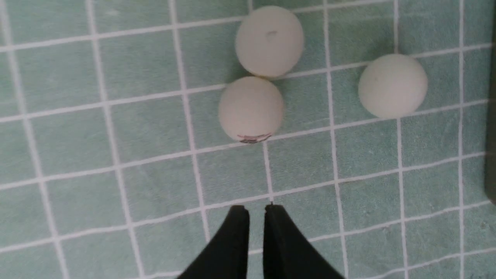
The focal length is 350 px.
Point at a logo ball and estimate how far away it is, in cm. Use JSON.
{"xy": [250, 109], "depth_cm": 21.3}
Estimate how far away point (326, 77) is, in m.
0.243
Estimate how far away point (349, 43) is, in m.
0.241
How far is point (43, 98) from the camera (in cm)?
22.3
